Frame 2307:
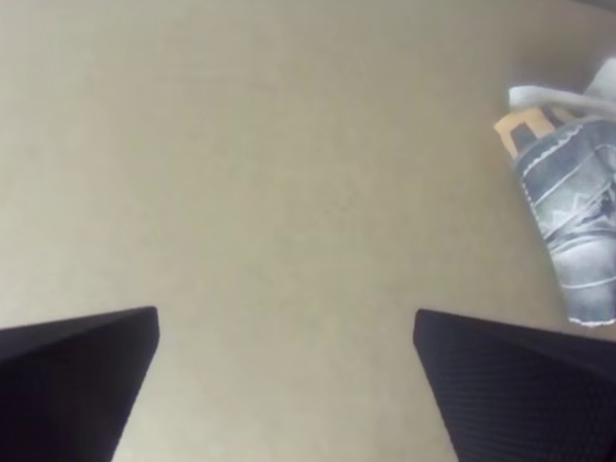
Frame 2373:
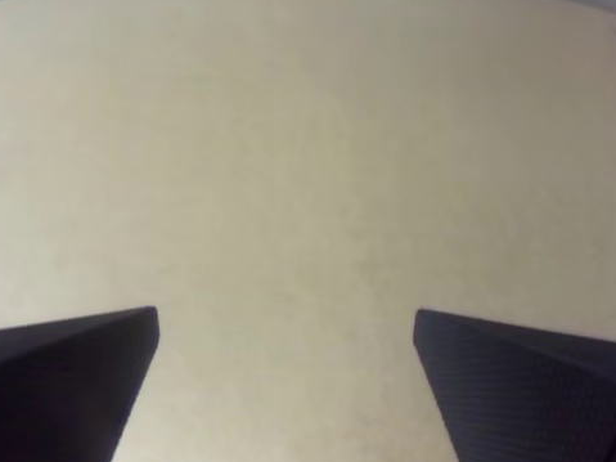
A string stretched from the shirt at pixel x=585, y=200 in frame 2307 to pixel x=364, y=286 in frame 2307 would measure 0.16m.
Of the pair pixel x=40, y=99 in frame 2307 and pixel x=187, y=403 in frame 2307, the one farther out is pixel x=40, y=99 in frame 2307.
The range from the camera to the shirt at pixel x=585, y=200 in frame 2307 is 0.26m.
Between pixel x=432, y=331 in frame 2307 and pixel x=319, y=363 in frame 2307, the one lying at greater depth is pixel x=319, y=363 in frame 2307.
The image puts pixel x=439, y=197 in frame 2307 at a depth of 0.31m.
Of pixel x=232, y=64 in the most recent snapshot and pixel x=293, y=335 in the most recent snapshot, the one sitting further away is pixel x=232, y=64 in the most recent snapshot.
